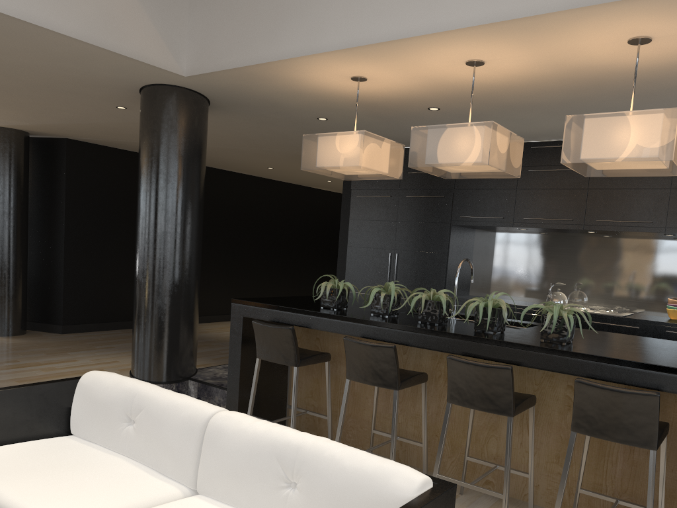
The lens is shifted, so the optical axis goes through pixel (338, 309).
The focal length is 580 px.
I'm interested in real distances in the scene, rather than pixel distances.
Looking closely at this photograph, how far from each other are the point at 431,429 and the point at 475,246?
368cm

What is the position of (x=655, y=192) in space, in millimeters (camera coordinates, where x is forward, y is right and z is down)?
(5395, 2930, -1082)

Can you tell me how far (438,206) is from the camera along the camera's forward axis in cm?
670

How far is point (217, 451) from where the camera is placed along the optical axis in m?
2.29

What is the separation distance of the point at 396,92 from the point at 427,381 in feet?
7.45

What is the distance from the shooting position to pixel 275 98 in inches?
199

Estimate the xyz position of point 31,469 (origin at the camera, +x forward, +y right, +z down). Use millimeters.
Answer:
(2383, -1254, 650)

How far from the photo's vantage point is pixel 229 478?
7.33 feet

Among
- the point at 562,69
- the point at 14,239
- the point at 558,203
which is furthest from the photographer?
the point at 14,239

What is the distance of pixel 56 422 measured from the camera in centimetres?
287

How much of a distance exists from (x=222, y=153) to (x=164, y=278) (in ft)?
13.2

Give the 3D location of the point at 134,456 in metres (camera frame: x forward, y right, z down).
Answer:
(2.60, -0.91, 0.65)

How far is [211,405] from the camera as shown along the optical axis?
8.13 feet

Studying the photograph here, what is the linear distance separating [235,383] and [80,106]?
3.56 m

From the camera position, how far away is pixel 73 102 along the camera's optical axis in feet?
18.9

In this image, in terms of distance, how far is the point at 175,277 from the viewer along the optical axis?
5.05 meters

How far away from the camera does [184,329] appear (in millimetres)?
5203

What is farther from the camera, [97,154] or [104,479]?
[97,154]

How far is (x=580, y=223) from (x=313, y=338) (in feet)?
10.0

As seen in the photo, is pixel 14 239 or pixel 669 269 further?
pixel 14 239

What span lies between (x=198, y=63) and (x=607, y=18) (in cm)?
289

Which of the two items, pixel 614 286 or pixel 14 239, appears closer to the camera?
pixel 614 286

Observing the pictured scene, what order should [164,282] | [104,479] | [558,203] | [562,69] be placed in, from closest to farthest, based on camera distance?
[104,479]
[562,69]
[164,282]
[558,203]
